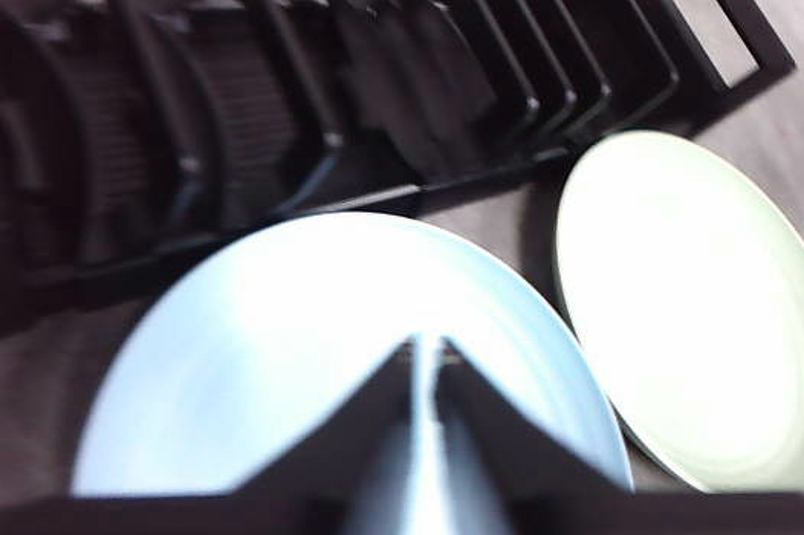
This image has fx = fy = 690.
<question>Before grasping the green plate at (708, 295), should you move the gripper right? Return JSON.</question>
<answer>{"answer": true}</answer>
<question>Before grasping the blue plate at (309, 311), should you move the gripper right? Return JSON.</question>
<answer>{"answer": false}</answer>
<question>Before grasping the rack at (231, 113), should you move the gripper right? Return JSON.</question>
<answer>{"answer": false}</answer>
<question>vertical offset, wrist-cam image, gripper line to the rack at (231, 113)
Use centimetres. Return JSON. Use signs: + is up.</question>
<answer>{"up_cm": 1.5}</answer>
